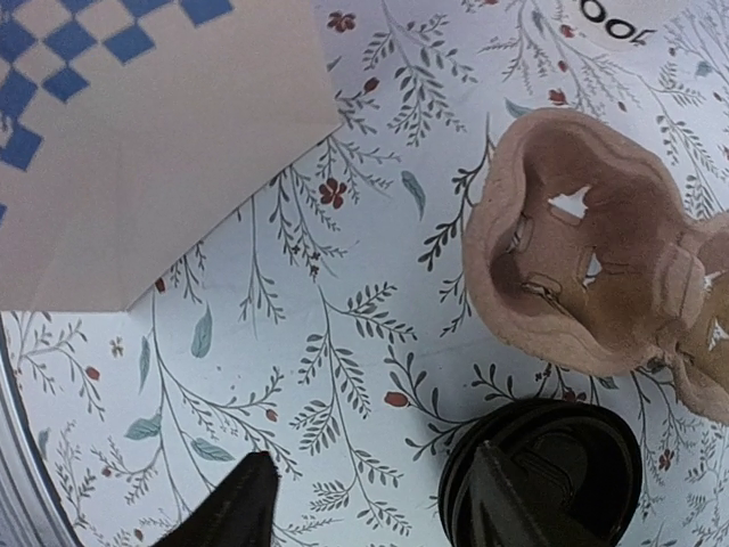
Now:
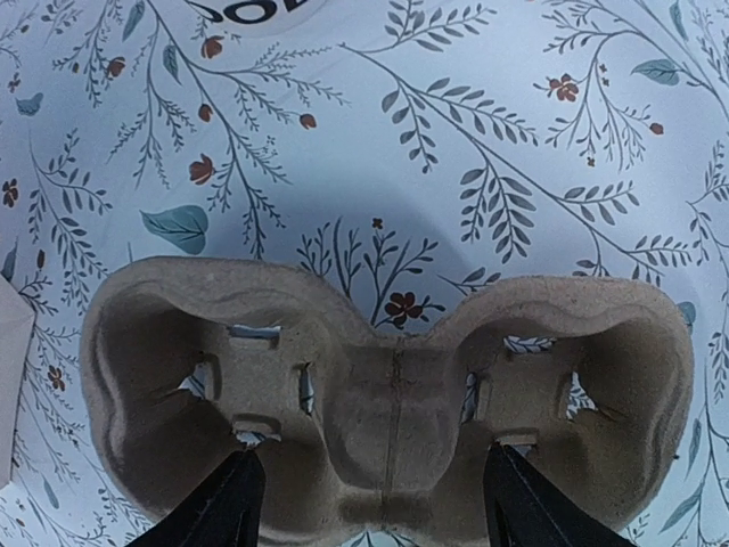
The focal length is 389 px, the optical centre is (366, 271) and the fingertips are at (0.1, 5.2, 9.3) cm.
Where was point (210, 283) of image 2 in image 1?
[625, 145]
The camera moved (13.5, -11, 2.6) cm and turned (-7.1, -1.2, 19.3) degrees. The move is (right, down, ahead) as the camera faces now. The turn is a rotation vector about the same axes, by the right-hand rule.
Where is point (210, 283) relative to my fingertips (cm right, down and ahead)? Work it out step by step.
Same point in image 1: (625, 145)
Lens distortion: too large to triangulate
Estimated depth ≈ 10.1 cm
Right of the camera ≈ -4.3 cm
Down from the camera ≈ 0.3 cm
From the fingertips = (right, down, depth) − fingertips = (-4.3, 0.3, 10.1) − (0.1, 5.2, 9.3) = (-4.4, -4.9, 0.8) cm
Would the fingertips close on that exact spot? no
